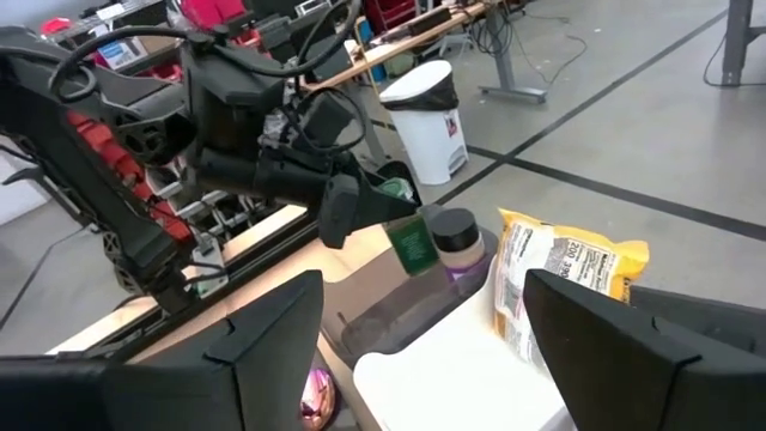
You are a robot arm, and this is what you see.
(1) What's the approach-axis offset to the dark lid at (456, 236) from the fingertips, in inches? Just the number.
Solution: 9.6
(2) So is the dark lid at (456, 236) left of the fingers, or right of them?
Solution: right
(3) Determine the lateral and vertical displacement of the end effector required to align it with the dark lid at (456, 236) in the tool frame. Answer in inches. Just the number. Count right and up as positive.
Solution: [2.3, -3.5]
